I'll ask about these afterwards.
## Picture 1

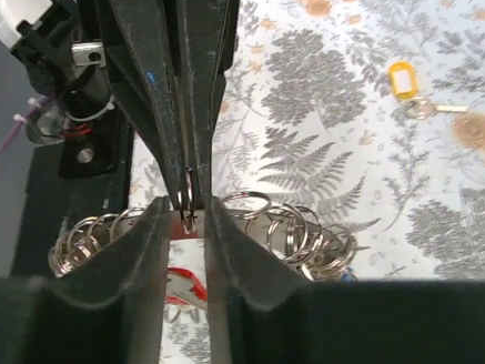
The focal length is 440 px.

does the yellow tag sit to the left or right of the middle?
Right
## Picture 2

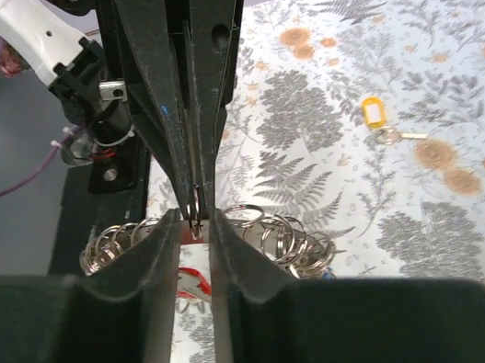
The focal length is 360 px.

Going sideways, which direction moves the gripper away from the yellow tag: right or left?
Left
